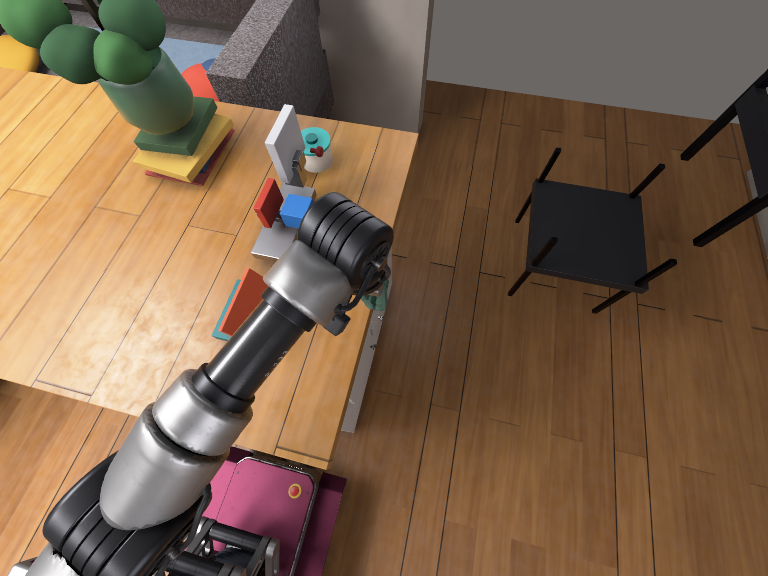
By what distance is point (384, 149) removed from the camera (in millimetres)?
995

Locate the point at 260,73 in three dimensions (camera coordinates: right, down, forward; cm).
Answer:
(-42.6, -74.0, 117.2)

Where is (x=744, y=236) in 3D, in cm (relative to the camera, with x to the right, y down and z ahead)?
(209.6, -29.9, 197.4)

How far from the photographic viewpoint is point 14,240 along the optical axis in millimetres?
889

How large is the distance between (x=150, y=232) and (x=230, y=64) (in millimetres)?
651

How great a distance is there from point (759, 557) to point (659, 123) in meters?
2.467

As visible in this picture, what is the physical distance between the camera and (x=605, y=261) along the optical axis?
1.319 m

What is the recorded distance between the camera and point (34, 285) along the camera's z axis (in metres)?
0.834

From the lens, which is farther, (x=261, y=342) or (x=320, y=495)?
(x=320, y=495)

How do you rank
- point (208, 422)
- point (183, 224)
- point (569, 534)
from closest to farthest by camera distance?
point (208, 422) < point (183, 224) < point (569, 534)

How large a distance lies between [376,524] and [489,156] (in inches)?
85.64

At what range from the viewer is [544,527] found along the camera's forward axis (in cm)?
142.0

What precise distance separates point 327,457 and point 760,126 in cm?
137.4

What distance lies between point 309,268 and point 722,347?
7.506 ft

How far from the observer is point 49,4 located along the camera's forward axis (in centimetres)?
61.9

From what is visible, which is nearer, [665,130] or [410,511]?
[410,511]

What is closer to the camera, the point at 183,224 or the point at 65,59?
the point at 65,59

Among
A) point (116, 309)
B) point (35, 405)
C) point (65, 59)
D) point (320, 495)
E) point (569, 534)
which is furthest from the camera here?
point (35, 405)

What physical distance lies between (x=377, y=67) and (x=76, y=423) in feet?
7.839

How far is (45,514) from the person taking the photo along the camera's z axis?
1.472 m

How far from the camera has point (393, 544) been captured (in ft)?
4.613

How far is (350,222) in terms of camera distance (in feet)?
1.027

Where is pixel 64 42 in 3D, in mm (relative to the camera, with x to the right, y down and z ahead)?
(-585, -449, 621)
